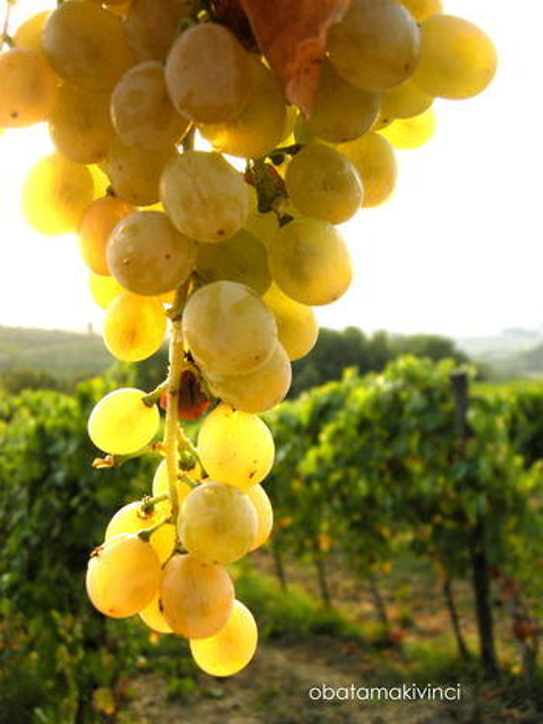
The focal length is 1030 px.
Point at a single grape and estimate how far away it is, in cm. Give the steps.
Location: (208, 73)
Opposite edges: (202, 24), (213, 121)
Apparent size = √((213 − 202)² + (121 − 24)²) = 98 px
Real size ≈ 1.7 cm
Depth = focal length × real size ÷ apparent size = 1030 × 1.7 ÷ 98 = 17.9 cm
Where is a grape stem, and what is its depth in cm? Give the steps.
Location: (123, 458)
Opposite edges: (93, 465), (162, 445)
Apparent size = √((162 − 93)² + (465 − 445)²) = 72 px
Real size ≈ 1.6 cm
Depth = focal length × real size ÷ apparent size = 1030 × 1.6 ÷ 72 = 22.9 cm
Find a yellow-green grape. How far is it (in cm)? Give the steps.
Location: (253, 118)
Opposite edges: (231, 154), (276, 78)
Apparent size = √((276 − 231)² + (154 − 78)²) = 88 px
Real size ≈ 1.7 cm
Depth = focal length × real size ÷ apparent size = 1030 × 1.7 ÷ 88 = 19.9 cm
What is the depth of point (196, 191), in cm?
19.1
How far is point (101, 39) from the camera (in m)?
0.195
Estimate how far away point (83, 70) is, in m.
0.195
